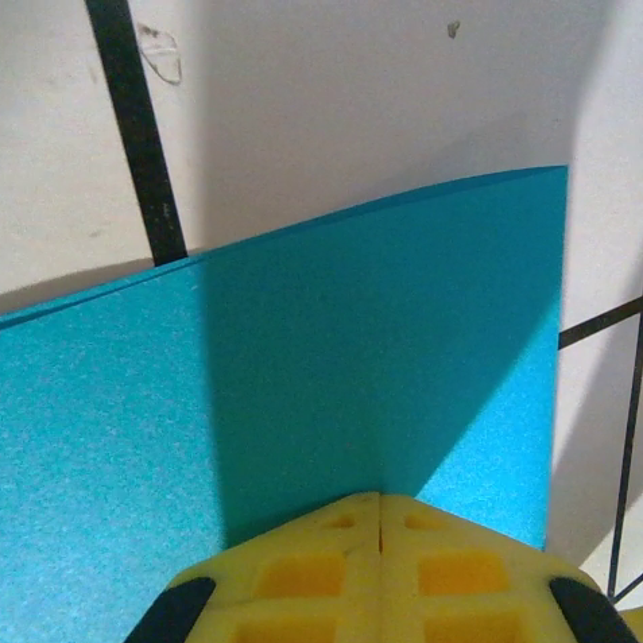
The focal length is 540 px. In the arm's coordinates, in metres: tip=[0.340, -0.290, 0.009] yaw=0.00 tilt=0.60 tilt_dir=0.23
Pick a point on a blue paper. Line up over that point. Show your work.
Blue paper: at (135, 423)
Spot straight below the gripper: (372, 520)
Offset right in the picture ≈ -0.035 m
Offset up in the picture ≈ 0.030 m
Picture right, in the arm's axes = (cos(yaw), sin(yaw)) = (cos(0.00), sin(0.00)) = (1.000, 0.000)
Picture up, in the arm's axes = (-sin(yaw), cos(yaw)) = (0.000, 1.000)
Move = offset right × picture right + offset up × picture up = -0.035 × (1.000, 0.000) + 0.030 × (0.000, 1.000) = (-0.035, 0.030) m
Goal = tip + move = (0.340, -0.290) + (-0.035, 0.030) = (0.305, -0.260) m
Length of the move = √((-0.035)² + 0.030²) = 0.046 m
Lined up to begin with (within 0.02 m)? 0.046 ≥ 0.02, so no
